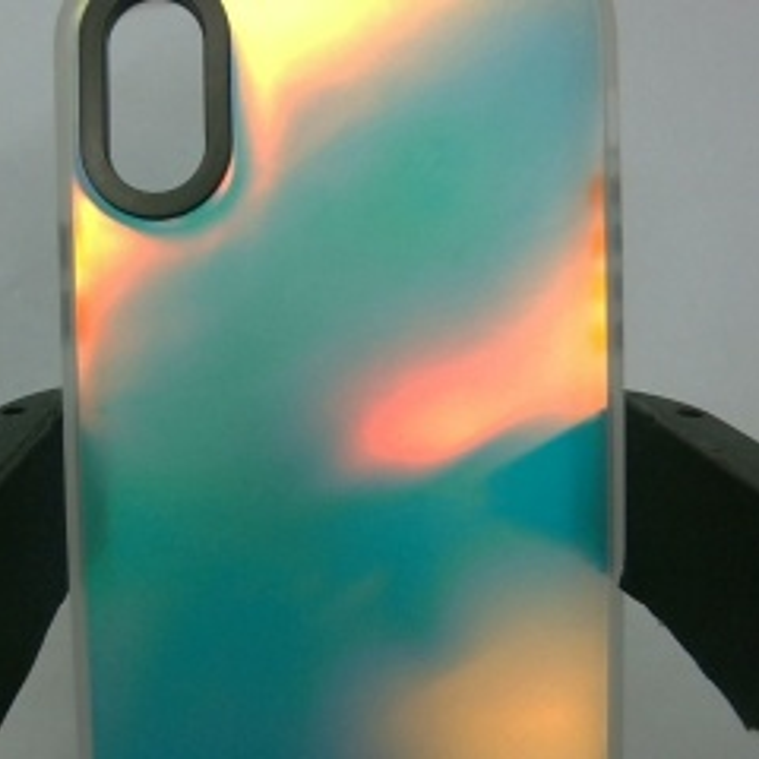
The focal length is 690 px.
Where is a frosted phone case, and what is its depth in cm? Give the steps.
Position in the image: (343, 422)
Edge pixels: (67, 379), (615, 379)
Span in the image = 615 − 67 = 548 px
Real span ≈ 6.3 cm
Distance from the camera = focal length × real span / span in the image = 690 × 6.3 / 548 = 7.9 cm
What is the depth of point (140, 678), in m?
0.08
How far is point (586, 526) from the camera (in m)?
0.08
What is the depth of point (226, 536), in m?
0.08
